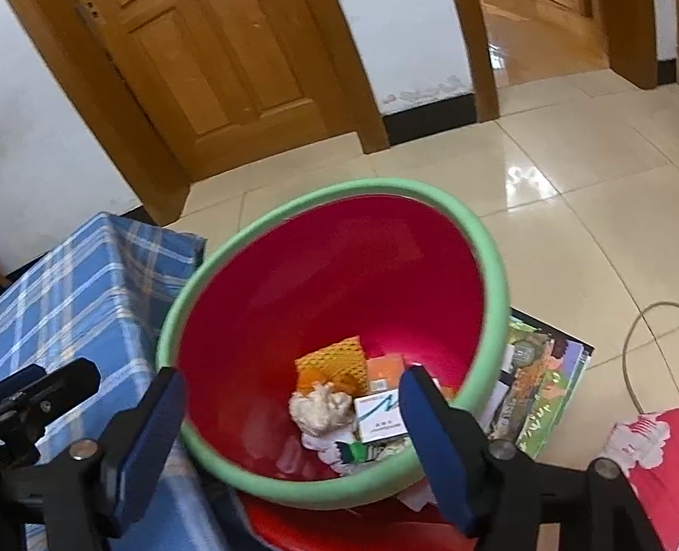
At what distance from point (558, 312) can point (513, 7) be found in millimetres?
2854

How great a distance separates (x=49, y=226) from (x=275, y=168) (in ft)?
3.560

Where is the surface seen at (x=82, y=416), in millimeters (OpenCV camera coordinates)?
(-172, 99, 211)

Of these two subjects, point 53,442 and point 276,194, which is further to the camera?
point 276,194

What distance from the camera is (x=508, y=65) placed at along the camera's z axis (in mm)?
1572

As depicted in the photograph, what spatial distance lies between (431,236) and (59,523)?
0.282 metres

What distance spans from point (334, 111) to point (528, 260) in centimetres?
95.8

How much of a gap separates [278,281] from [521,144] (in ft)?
3.667

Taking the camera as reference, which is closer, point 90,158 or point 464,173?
point 464,173

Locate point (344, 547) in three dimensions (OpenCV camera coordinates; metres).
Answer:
(0.008, 0.155, 0.184)

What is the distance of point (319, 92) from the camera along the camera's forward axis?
1.379 m

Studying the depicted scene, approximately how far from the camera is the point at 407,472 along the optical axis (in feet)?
0.577

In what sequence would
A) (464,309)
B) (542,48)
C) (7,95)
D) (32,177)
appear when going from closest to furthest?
1. (464,309)
2. (7,95)
3. (32,177)
4. (542,48)

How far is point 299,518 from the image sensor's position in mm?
207

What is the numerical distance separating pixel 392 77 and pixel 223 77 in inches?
25.29

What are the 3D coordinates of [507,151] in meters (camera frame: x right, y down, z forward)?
(0.556, -0.394, 1.138)

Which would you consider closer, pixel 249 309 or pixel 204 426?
pixel 204 426

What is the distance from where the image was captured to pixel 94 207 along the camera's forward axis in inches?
54.67

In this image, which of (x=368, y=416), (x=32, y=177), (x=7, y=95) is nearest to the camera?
(x=368, y=416)

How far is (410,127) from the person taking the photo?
4.237 feet

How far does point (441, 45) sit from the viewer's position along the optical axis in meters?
1.087

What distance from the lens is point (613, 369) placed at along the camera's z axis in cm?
60.9

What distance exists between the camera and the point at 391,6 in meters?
0.982
